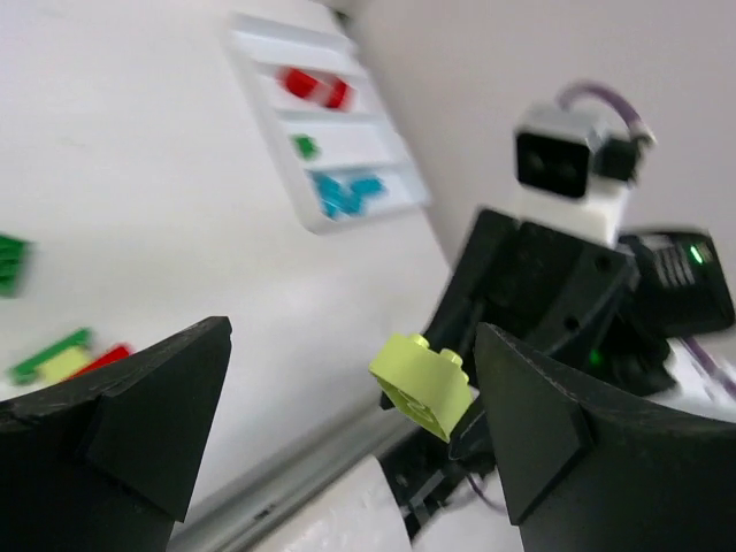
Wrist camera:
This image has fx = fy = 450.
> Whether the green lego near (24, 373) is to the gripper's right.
no
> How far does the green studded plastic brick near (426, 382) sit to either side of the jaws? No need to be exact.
right: 3 cm
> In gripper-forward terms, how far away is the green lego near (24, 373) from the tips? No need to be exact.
8 cm
